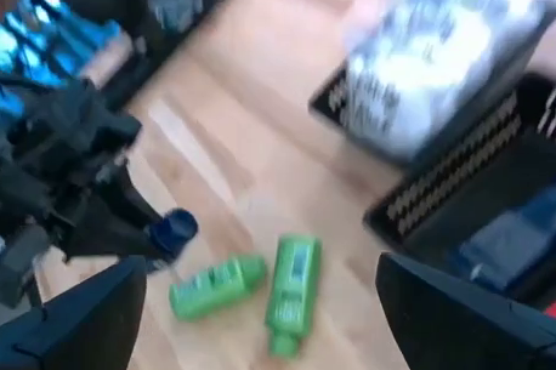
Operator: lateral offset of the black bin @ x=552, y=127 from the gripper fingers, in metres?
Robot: Should be 0.216 metres to the right.
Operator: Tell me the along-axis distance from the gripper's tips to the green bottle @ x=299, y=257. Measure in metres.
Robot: About 0.198 metres, forward only.
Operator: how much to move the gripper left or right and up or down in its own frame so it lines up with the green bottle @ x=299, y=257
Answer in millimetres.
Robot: It's 43 millimetres to the right and 97 millimetres down.
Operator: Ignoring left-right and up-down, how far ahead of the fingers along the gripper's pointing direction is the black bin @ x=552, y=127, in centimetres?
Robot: Close to 18.5 centimetres.
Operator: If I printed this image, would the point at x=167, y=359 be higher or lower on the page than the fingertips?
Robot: The point at x=167, y=359 is lower in the image.
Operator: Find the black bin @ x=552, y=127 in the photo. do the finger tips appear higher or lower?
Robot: The finger tips are lower in the photo.
